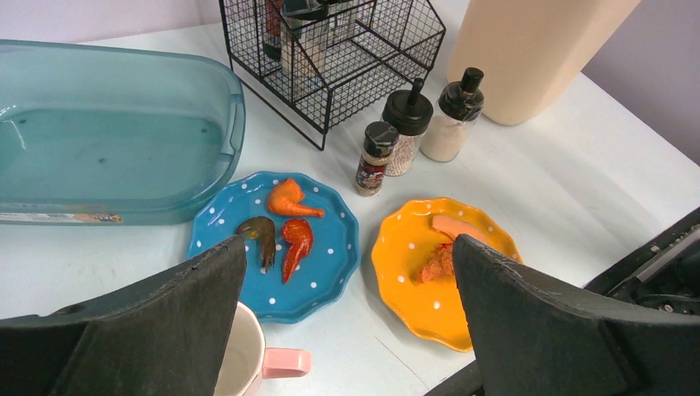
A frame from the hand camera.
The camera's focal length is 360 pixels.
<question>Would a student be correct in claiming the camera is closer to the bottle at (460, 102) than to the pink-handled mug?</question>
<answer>no</answer>
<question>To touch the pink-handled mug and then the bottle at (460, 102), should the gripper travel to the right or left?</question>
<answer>right</answer>
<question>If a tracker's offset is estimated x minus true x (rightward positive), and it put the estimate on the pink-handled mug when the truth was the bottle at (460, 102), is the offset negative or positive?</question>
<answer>negative</answer>
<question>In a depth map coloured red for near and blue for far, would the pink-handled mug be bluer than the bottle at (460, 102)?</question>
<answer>no</answer>
